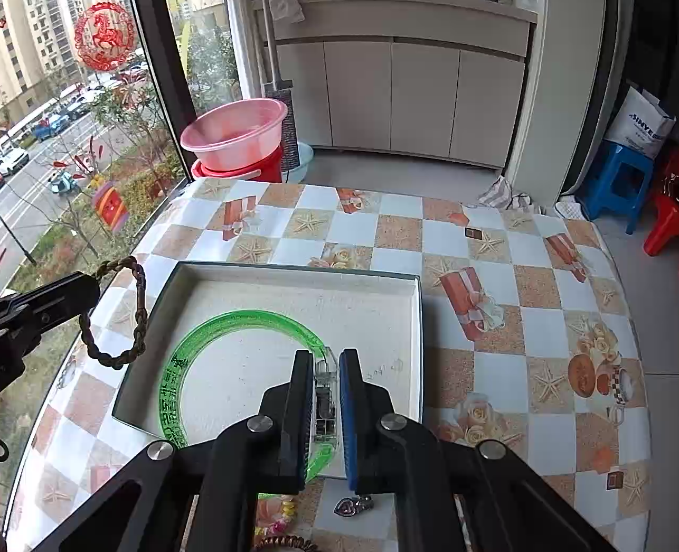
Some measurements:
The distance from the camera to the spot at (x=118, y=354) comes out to 0.319 m.
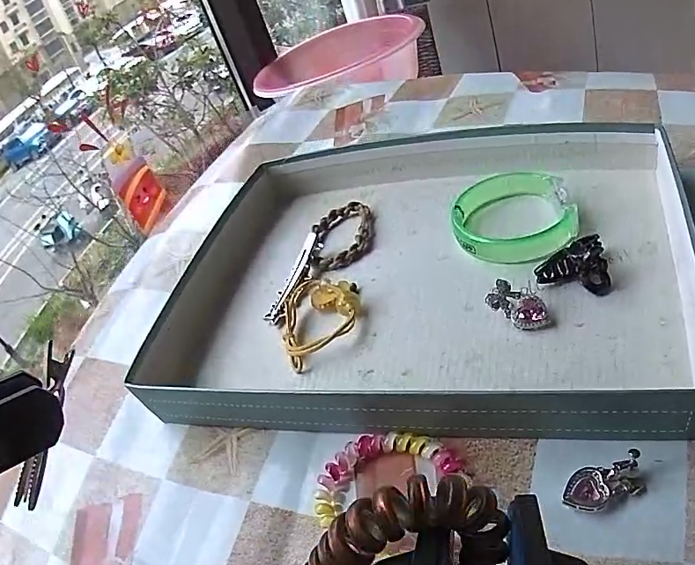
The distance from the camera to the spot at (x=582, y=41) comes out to 1.332 m.
